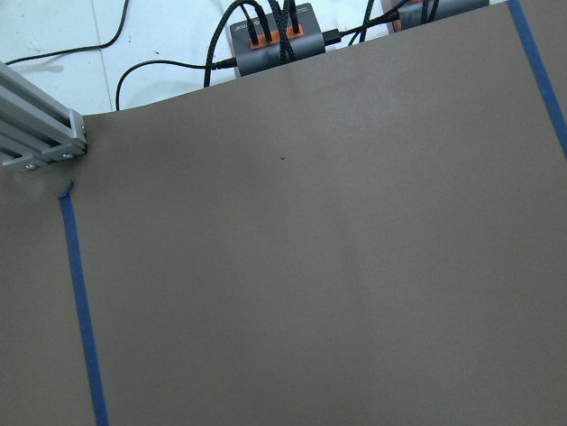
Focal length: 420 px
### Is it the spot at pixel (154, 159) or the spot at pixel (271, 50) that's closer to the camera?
The closer one is the spot at pixel (154, 159).

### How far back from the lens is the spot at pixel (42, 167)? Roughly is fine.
Roughly 36 centimeters from the viewpoint.

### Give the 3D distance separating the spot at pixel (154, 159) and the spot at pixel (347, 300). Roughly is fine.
Somewhere around 20 centimeters.

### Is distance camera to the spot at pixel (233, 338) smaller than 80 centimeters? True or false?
true

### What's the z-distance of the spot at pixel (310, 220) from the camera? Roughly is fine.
33 centimeters, roughly.

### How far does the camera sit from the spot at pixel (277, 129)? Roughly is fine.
Estimated at 35 centimeters.

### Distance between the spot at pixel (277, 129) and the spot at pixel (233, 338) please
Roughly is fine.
My estimate is 17 centimeters.

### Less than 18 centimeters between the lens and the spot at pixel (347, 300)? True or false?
false

